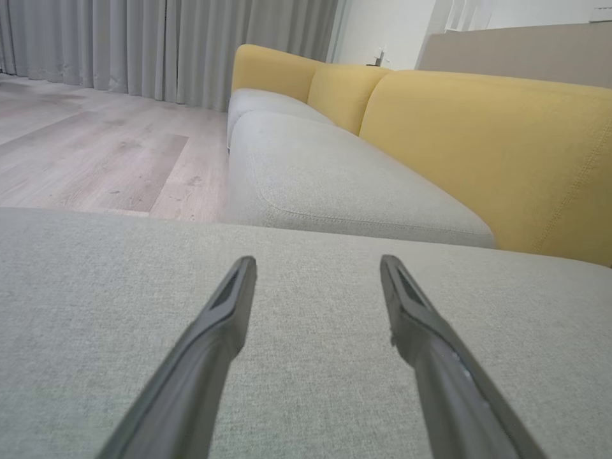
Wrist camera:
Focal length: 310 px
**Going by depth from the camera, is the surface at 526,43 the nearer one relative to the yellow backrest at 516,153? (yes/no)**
no

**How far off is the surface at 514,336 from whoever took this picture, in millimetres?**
249 millimetres

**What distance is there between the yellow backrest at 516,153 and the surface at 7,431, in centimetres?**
88 centimetres

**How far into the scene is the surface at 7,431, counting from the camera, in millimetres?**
128 millimetres

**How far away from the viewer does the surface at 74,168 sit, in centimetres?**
129 centimetres

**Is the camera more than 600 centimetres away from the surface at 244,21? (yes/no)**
no

